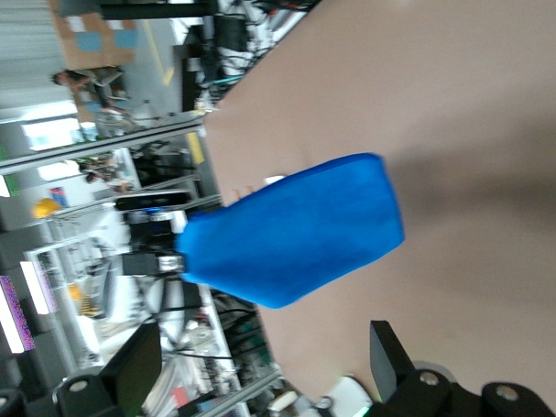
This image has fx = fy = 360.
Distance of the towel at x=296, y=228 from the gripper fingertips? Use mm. about 258 millimetres
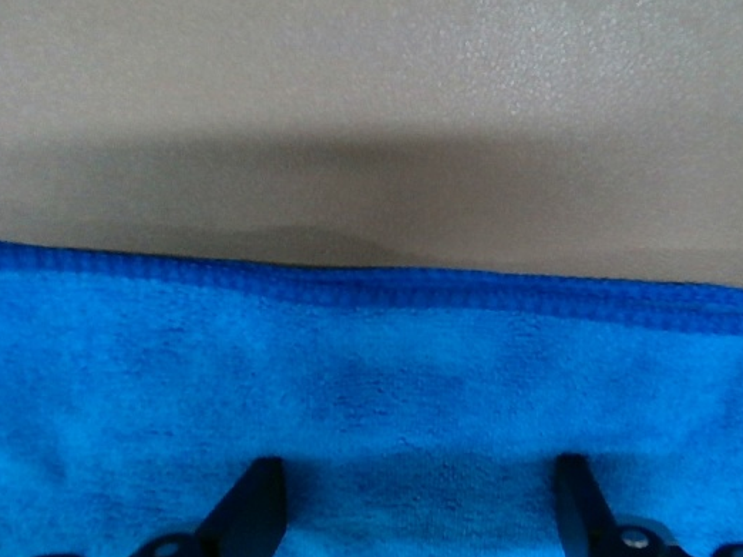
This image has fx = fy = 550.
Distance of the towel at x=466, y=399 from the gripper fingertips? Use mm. about 42 millimetres
